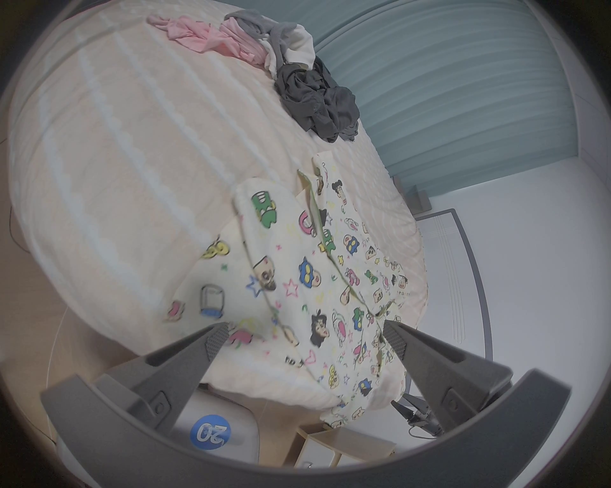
Prompt: Check which of the surface at (403, 277) and the surface at (179, 200) is farther from the camera.
Response: the surface at (403, 277)

Prompt: What's the distance from my viewpoint to the surface at (233, 239)?
Response: 6.9 inches

Prompt: Say the depth of the surface at (327, 319).
Response: 10.3 inches

Prompt: Can you see whether the surface at (376, 365) or the surface at (327, 364) is farther from the camera?
Response: the surface at (376, 365)

Prompt: How far is the surface at (234, 267) from me, looking through this camera?
Response: 6.6 inches

Prompt: Can you measure the surface at (376, 365) to the surface at (327, 319)?
Response: 10.0 inches

Prompt: Give me the direct distance from the surface at (179, 200) to the surface at (327, 364).
Response: 11.7 inches

